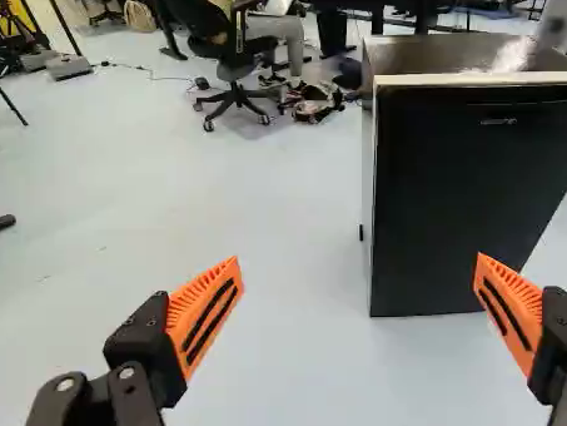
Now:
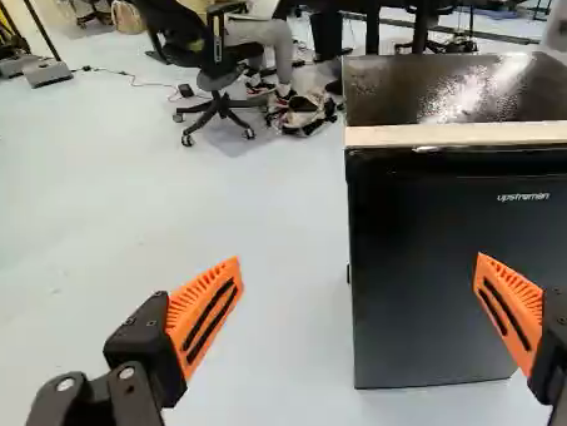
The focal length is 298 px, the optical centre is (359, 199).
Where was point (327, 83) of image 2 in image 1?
[333, 77]
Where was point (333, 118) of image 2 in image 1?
[341, 107]
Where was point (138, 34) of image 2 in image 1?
[151, 32]
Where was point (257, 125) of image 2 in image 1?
[272, 113]
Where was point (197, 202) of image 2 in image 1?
[221, 177]
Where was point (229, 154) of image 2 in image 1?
[248, 138]
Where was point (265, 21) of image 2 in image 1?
[280, 17]
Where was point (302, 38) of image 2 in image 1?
[308, 36]
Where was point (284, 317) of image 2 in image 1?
[306, 266]
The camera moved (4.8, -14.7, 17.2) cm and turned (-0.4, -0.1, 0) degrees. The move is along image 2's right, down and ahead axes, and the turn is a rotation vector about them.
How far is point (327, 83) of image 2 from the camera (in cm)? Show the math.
Same point in image 1: (333, 77)
Lens distortion: small
Corrected for the turn = (333, 77) rotated by (0.4, 0.1, 0) degrees = (333, 75)
Shift in y = 75 - 83 = -8 px, too small to triangulate
Depth: about 278.2 cm
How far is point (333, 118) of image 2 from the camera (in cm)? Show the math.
Same point in image 1: (341, 107)
Lens distortion: small
Corrected for the turn = (341, 107) rotated by (0.4, 0.1, 0) degrees = (341, 105)
Shift in y = 105 - 118 = -13 px
Pixels from centre = 105 - 199 = -94 px
Depth = (focal length * move down - pixels from centre * move ahead) / shift = (298 * (-14.7) - (-94) * 17.2) / (-13) = (-4380.6 - (-1616.8)) / (-13) = -2763.8 / (-13) = 212.6 cm
